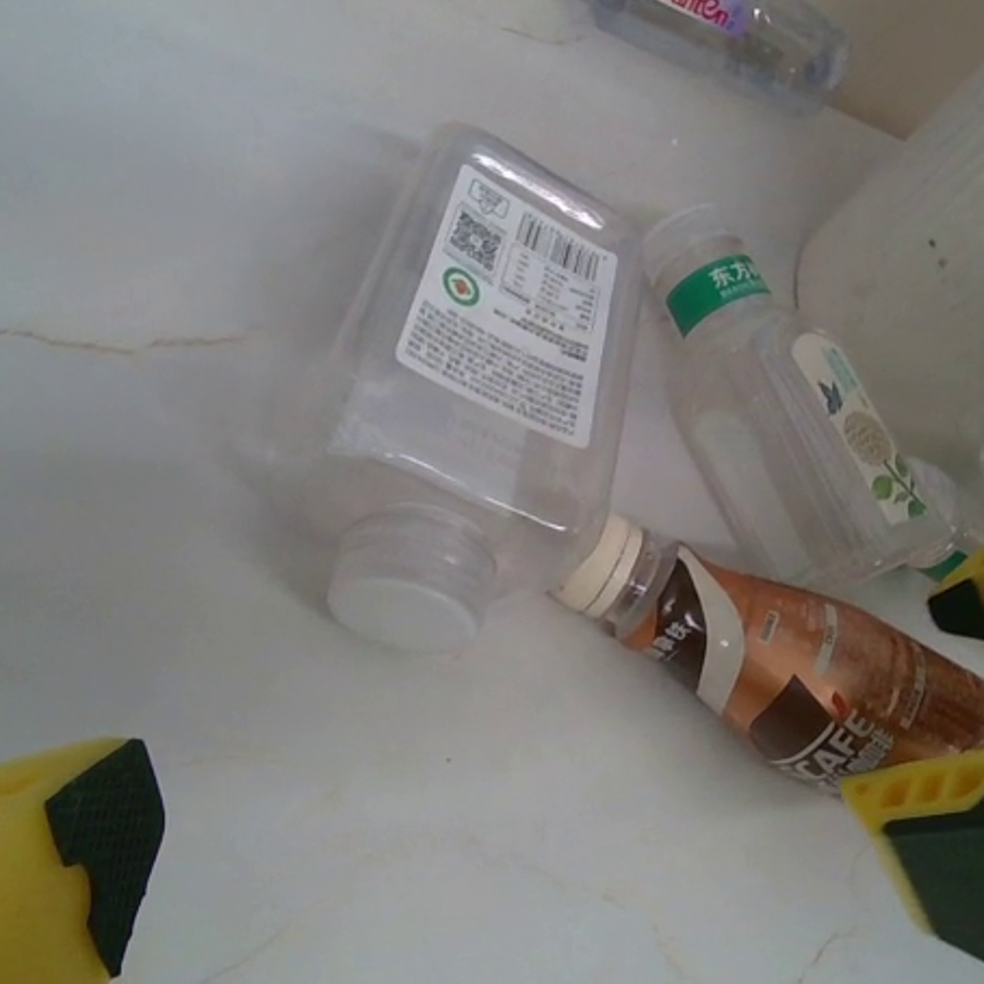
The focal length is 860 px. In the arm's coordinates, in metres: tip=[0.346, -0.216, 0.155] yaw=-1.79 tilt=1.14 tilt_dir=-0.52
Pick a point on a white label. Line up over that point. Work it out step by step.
White label: pixel (512, 302)
Spot straight below the gripper: (250, 911)
Gap right in the image ≈ 0.031 m
Gap up in the image ≈ 0.160 m
Image right, in the arm's axes = (cos(yaw), sin(yaw)) = (cos(-1.79), sin(-1.79)) = (-0.217, -0.976)
Image up, in the arm's axes = (-sin(yaw), cos(yaw)) = (0.976, -0.217)
Move = gap right · image right + gap up · image up = 0.031 · (-0.217, -0.976) + 0.160 · (0.976, -0.217) = (0.149, -0.065) m
New position = tip + move = (0.346, -0.216) + (0.149, -0.065) = (0.495, -0.281) m
Length of the move = √(0.149² + (-0.065)²) = 0.163 m
Already lined up (within 0.02 m)? 0.163 ≥ 0.02, so no
